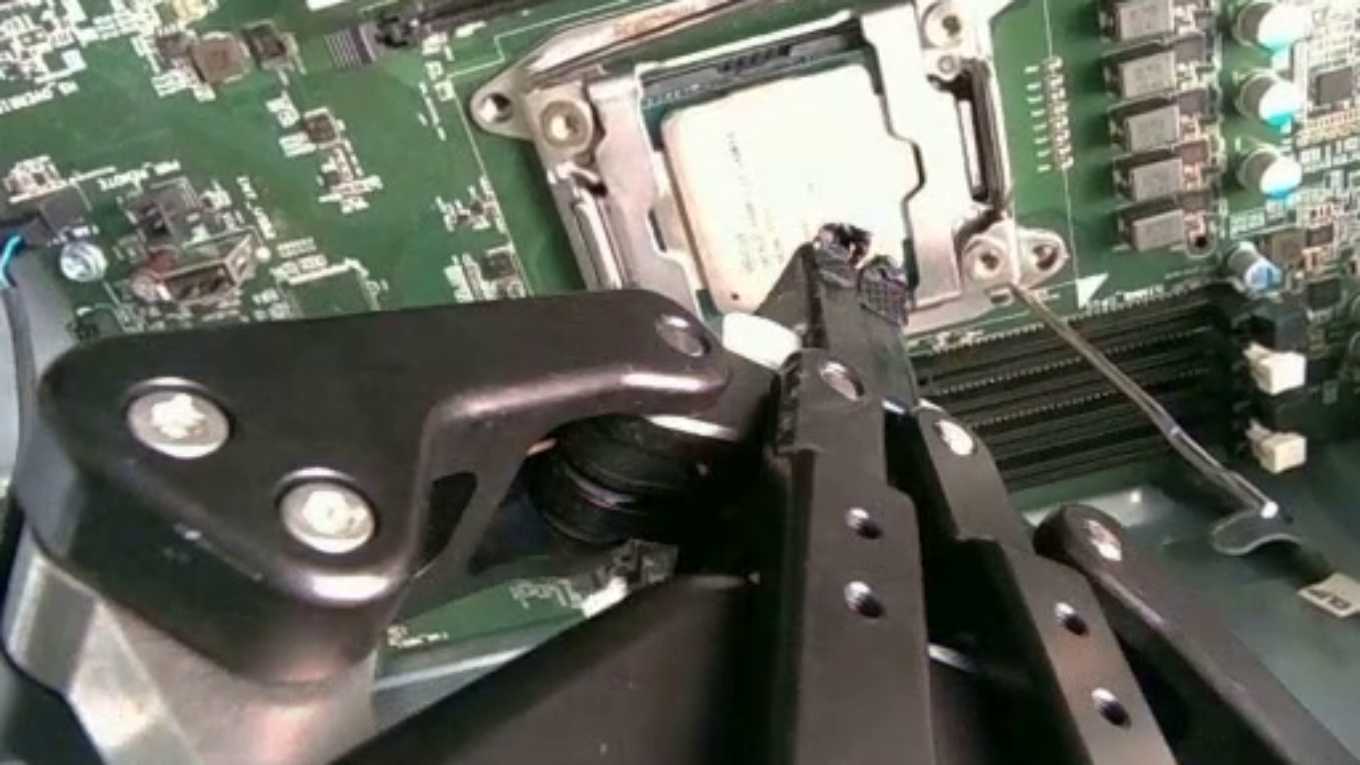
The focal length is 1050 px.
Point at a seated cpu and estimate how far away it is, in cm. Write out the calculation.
Pixel: (787, 189)
Edge pixels: (687, 217), (907, 146)
Span in the image = sqrt((907 - 687)^2 + (217 - 146)^2) = 231 px
Actual span: about 4.2 cm
Depth = focal length * actual span / span in the image = 1050 * 4.2 / 231 = 19.1 cm
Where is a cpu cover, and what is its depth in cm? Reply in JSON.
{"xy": [960, 57], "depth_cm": 18.9}
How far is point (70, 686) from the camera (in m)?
0.071
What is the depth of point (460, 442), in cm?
8.9
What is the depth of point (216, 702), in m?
0.067
